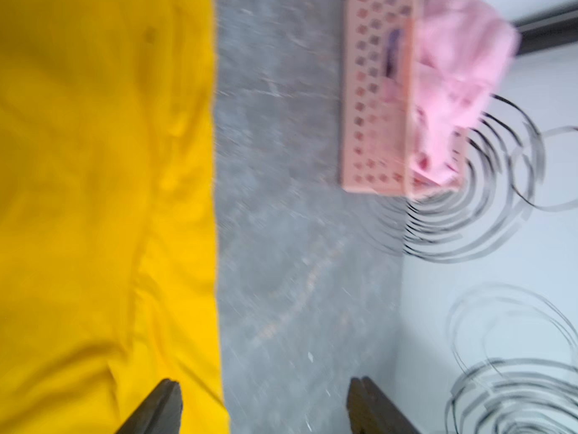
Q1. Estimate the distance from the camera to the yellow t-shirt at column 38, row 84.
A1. about 12.9 cm

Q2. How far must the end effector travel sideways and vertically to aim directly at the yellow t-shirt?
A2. 10.4 cm left / 8.5 cm up

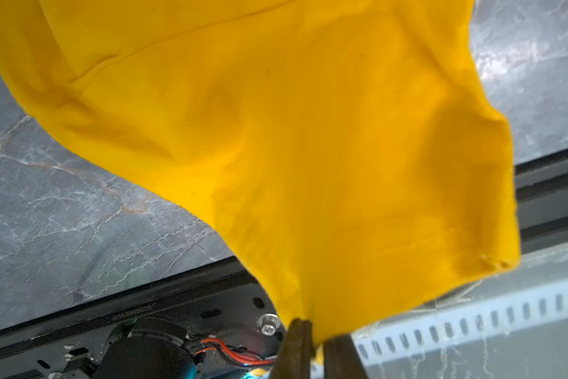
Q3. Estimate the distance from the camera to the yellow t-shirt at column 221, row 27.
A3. about 14.0 cm

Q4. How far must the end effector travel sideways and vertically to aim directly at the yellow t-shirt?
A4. 4.3 cm left / 7.2 cm up

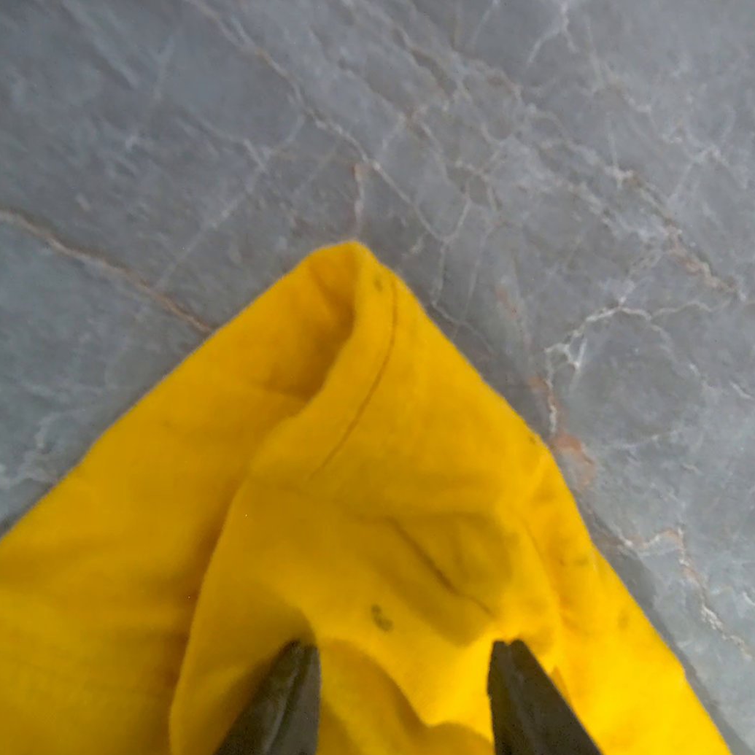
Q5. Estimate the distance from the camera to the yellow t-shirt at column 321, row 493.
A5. about 8.2 cm

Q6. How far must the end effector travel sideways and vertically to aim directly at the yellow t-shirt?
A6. 1.4 cm left / 3.6 cm up

